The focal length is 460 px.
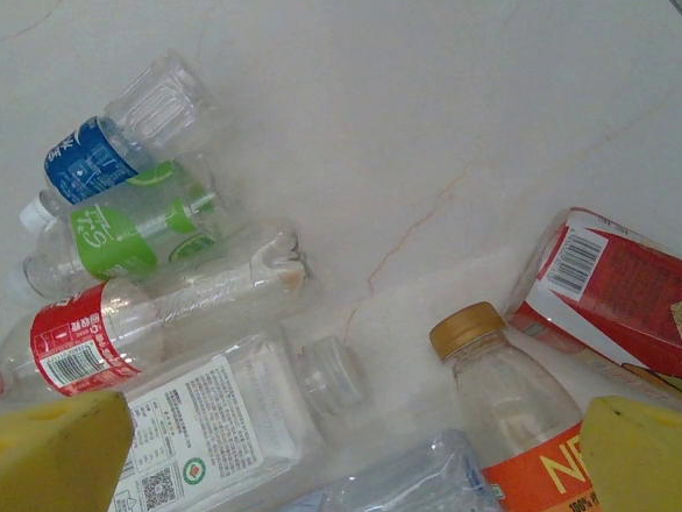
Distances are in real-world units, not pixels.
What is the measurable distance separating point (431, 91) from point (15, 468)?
0.327 metres

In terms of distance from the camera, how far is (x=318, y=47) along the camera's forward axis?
36.4 cm

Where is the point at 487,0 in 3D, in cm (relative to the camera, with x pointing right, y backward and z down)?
(11.3, -34.8, -19.8)

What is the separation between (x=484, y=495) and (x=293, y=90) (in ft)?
0.982

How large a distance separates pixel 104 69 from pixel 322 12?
0.648ft

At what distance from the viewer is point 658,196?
28.1cm

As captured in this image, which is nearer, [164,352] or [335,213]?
[164,352]

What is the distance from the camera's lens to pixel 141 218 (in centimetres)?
27.8

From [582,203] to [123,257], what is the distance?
28.9 cm

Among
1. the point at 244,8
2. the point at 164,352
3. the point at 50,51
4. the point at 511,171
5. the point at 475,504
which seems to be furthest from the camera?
the point at 50,51

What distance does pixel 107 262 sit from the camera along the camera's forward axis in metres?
0.280

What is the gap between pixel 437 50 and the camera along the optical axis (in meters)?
0.342

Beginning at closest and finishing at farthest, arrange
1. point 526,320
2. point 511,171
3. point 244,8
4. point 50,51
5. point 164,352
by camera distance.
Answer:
1. point 526,320
2. point 164,352
3. point 511,171
4. point 244,8
5. point 50,51

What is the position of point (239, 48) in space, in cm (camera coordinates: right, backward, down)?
(-8.5, -37.9, -17.3)

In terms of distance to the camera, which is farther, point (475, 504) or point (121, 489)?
point (121, 489)

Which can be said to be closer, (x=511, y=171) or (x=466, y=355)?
(x=466, y=355)

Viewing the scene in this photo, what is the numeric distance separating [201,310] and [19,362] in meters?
0.111

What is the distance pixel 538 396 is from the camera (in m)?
0.224

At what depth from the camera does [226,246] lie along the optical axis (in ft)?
0.918

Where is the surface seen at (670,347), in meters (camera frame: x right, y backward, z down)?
(0.148, -0.200, 0.041)

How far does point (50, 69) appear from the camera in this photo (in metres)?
0.411

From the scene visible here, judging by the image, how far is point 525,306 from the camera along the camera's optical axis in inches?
8.84

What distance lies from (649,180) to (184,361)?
1.001 ft
